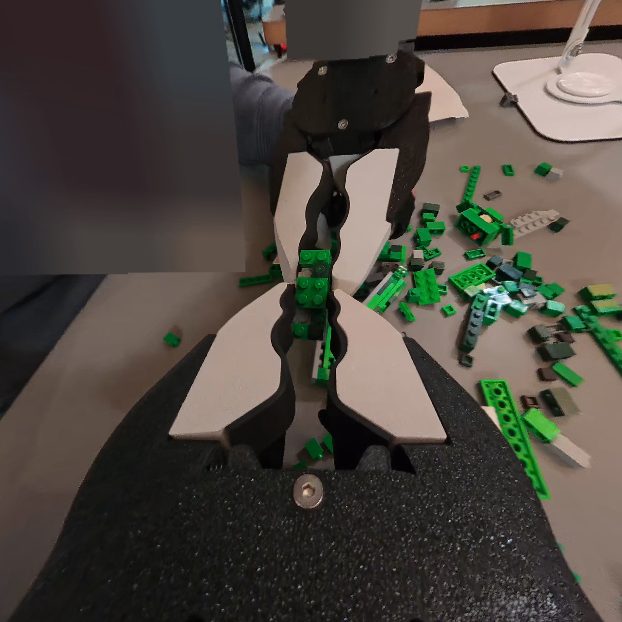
* **deeper of pixel <541, 97> and pixel <409, 362>:** Pixel <541, 97>
* **camera-nearest of pixel <87, 292> and pixel <604, 608>:** Pixel <604, 608>
* **distance camera to pixel <114, 317>:** 23.7 cm
* **viewer distance to pixel <382, 214>:** 13.8 cm
* **real distance pixel <114, 317> to pixel <409, 362>:** 26.1 cm
* **pixel <541, 97>–pixel <382, 214> distance:** 41.1 cm
